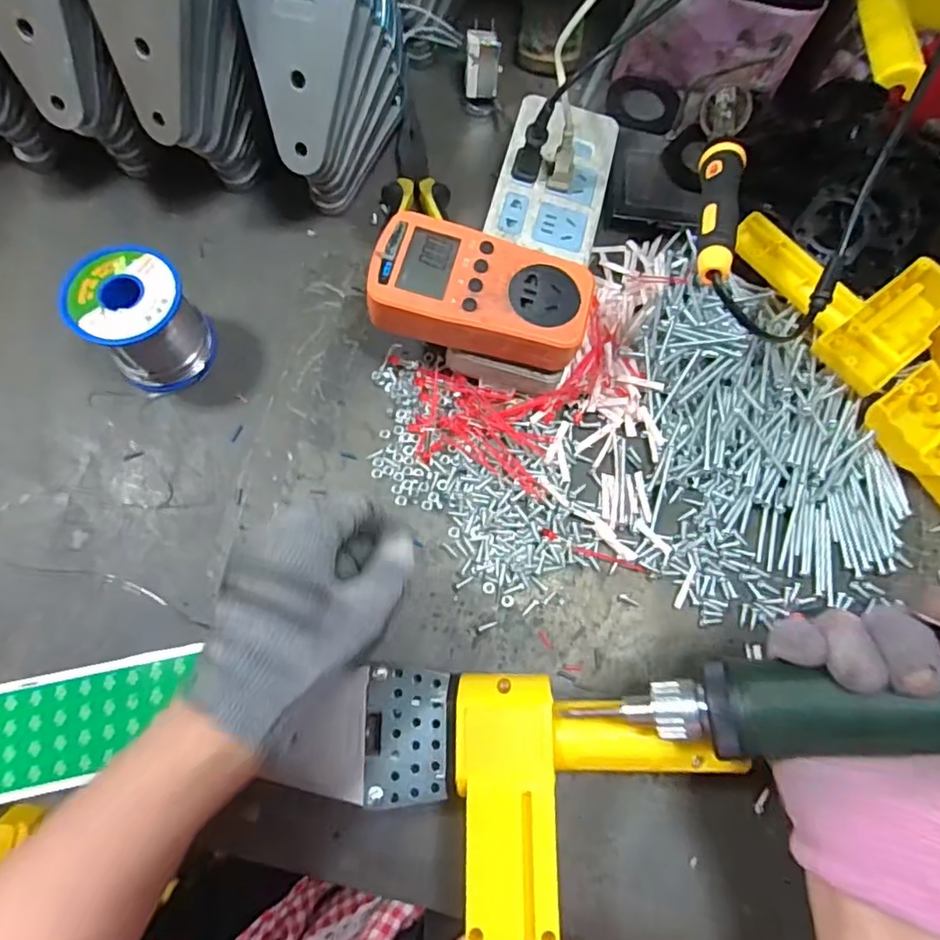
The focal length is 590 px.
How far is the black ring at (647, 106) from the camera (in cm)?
45.7
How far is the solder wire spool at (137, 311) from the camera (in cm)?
37.0
